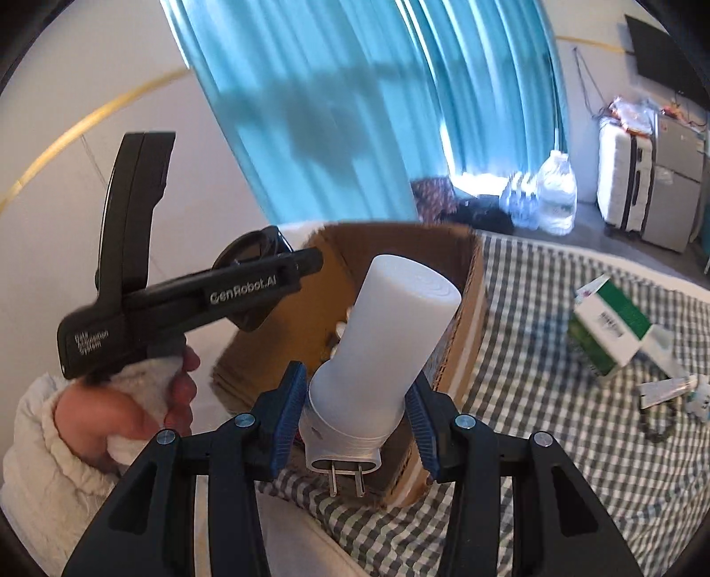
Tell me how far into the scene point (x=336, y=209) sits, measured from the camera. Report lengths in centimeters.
101.2
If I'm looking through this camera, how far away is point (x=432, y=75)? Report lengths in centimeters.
135.1
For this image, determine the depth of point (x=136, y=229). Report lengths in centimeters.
8.3
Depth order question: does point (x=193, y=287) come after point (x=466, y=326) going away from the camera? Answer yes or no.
no
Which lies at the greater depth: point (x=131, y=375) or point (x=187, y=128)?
point (x=187, y=128)
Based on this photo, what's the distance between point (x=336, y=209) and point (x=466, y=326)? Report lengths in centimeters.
89.1
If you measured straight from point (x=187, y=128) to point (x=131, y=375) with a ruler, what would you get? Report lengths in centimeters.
66.8
